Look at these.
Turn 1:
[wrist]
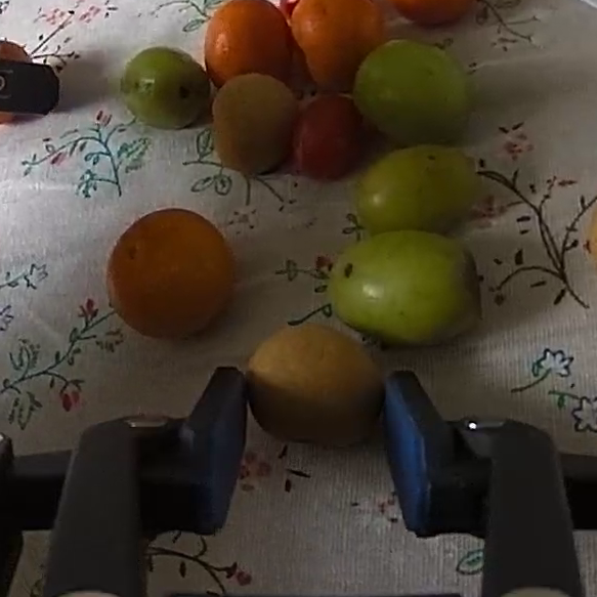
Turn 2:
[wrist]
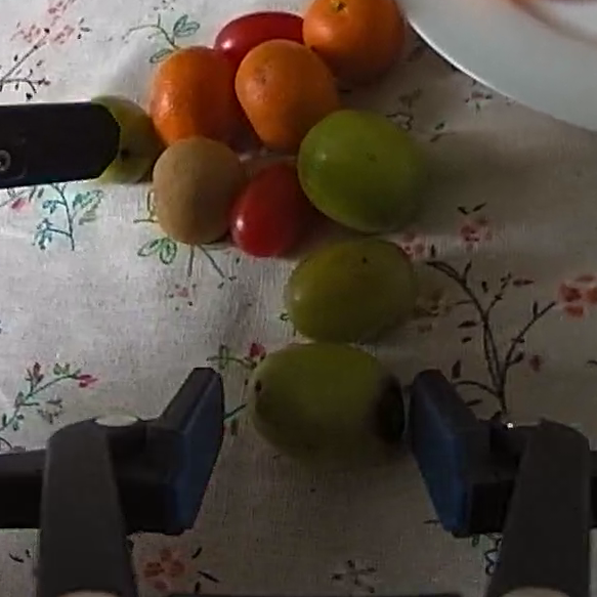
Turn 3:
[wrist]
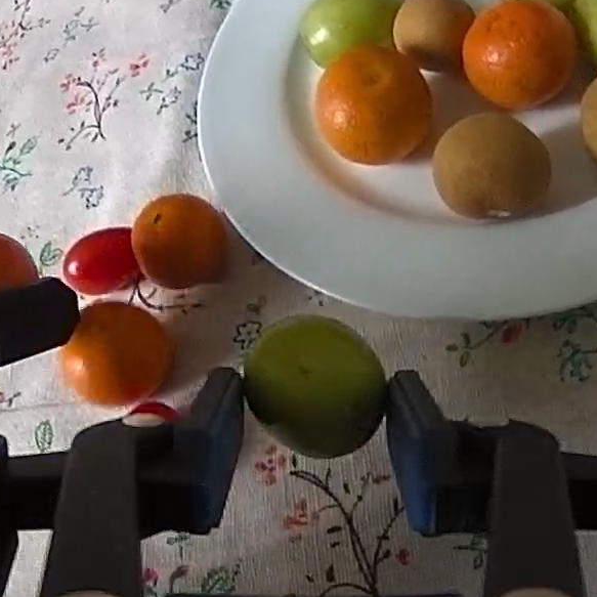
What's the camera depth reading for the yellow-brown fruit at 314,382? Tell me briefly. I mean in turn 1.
Looks like 13.7cm.
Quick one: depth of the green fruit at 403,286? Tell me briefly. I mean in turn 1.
Maybe 16.8cm.
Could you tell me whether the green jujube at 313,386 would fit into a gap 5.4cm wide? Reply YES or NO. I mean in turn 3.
YES.
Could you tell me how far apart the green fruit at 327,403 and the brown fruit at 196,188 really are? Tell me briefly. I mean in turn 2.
Looks like 8.6cm.
